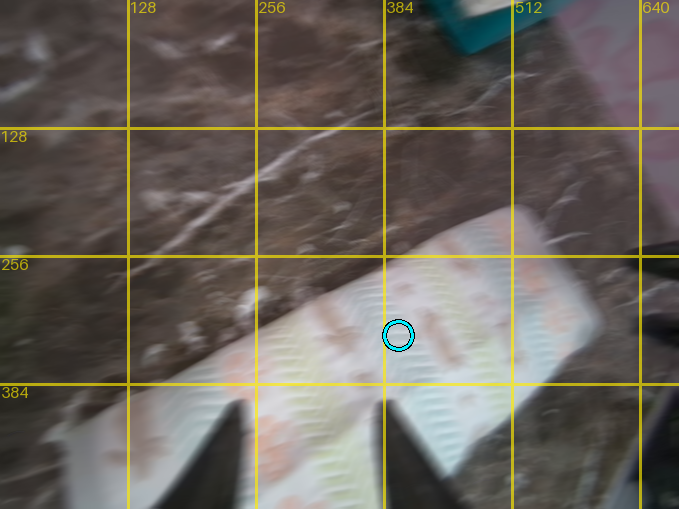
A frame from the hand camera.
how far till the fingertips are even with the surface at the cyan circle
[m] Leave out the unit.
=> 0.092
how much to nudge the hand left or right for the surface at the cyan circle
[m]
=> right 0.064
